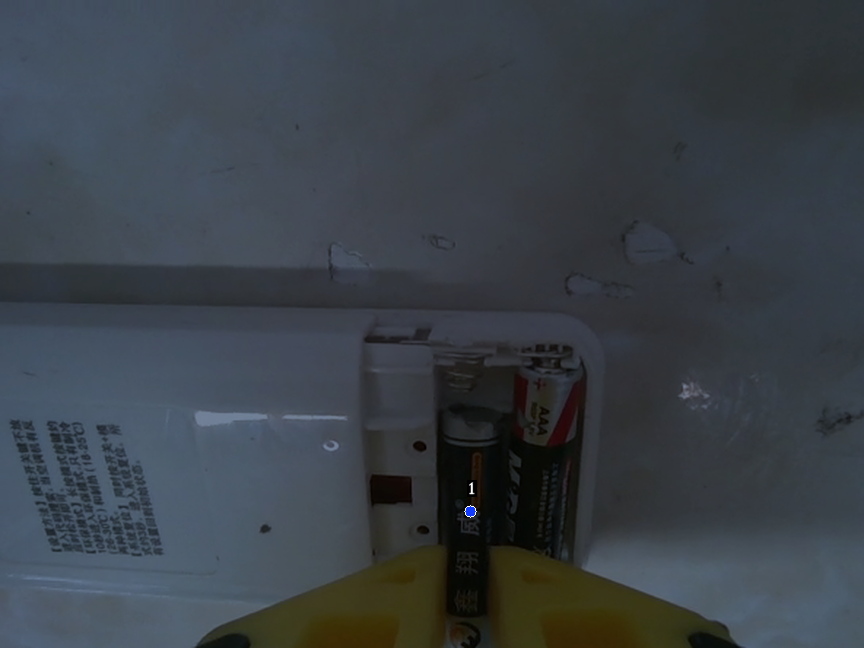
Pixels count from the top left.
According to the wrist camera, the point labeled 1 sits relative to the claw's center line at 1.2 cm up.
